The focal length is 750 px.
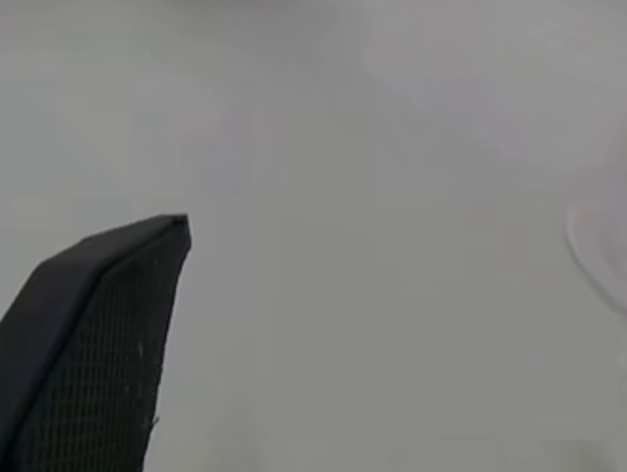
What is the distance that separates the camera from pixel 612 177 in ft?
0.778

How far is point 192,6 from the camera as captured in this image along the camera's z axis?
0.285m

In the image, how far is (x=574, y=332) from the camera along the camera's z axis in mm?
196

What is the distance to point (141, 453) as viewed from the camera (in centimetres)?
8.6

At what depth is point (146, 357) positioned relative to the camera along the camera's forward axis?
0.290 feet

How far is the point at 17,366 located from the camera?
0.219ft
